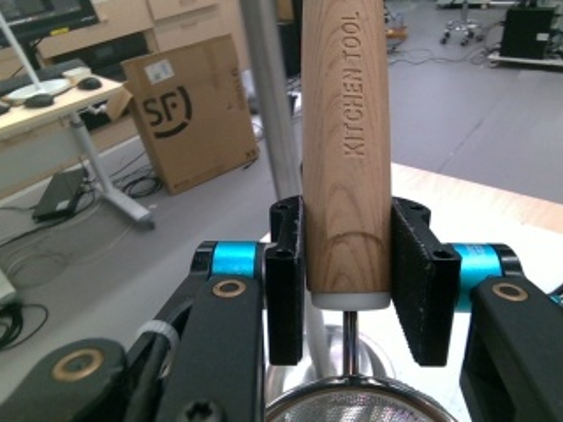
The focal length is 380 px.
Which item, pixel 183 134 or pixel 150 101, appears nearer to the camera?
pixel 150 101

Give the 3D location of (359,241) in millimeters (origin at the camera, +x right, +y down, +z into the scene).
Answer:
(19, 7, 91)

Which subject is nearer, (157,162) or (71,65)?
(71,65)

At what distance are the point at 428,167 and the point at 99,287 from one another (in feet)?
5.000

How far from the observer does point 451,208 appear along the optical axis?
0.594 meters

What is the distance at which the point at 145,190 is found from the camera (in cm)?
201.6

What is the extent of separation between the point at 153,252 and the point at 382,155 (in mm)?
1627

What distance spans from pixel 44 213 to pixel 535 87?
116.04 inches

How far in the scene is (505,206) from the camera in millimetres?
597

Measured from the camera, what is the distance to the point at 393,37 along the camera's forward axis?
357.3 cm

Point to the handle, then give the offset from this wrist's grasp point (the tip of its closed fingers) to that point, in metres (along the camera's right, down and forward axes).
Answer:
[345,150], offset (-0.003, -0.022, -0.021)

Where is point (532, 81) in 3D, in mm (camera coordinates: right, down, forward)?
(1695, -875, 2444)

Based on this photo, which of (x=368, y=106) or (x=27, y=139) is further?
(x=27, y=139)

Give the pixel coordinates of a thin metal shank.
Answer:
[347, 338]

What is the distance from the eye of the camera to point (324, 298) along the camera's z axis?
0.093 meters

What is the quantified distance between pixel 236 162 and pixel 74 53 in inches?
44.40

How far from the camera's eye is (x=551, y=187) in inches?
61.47

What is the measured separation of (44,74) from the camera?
1.585 metres

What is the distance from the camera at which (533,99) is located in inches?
88.14
